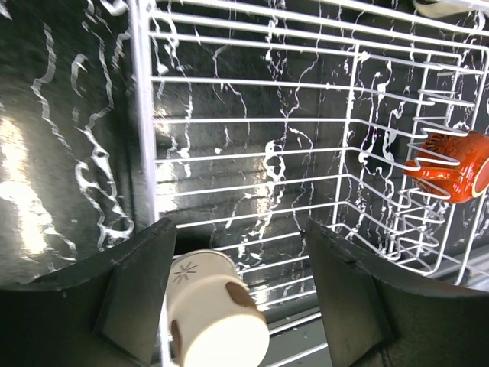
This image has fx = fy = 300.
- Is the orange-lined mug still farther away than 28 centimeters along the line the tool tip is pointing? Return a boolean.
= false
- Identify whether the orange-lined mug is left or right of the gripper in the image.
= right
